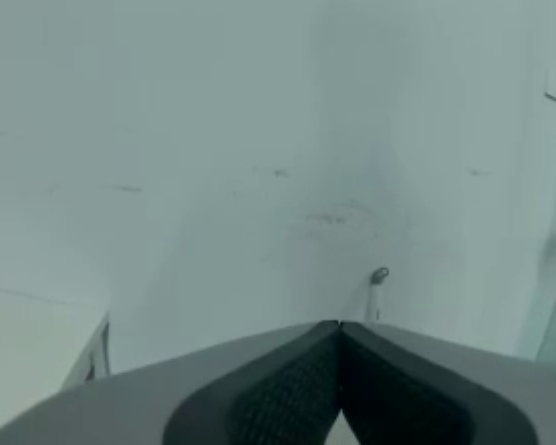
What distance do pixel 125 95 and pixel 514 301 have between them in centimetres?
116.4

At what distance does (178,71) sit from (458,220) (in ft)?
2.348

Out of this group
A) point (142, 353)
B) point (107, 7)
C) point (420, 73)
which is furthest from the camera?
point (142, 353)

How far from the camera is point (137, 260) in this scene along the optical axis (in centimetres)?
59.8

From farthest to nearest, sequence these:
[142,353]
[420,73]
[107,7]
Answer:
[142,353] → [420,73] → [107,7]

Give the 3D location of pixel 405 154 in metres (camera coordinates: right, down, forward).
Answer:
(0.281, -0.149, 0.618)

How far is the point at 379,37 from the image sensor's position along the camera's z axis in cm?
54.7

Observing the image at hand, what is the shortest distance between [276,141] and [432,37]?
1.453 ft

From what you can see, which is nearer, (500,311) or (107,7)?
(107,7)

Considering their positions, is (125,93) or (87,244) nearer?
(125,93)

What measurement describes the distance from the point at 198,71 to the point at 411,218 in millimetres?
552

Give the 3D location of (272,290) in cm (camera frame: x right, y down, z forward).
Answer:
(-1.2, 14.4, 65.0)

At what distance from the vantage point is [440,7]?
0.541m

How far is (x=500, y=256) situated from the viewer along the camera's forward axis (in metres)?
0.730

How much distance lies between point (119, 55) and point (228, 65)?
0.208 m

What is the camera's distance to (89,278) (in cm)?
59.4

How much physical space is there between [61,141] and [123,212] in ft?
0.590

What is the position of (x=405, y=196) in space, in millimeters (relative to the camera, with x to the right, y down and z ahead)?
(286, -55, 642)

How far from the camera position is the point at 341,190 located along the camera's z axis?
61.7 cm

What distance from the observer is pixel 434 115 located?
0.605 metres

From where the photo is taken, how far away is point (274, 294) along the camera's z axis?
65.2 centimetres

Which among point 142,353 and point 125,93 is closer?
point 125,93

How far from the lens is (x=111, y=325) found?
2.044ft
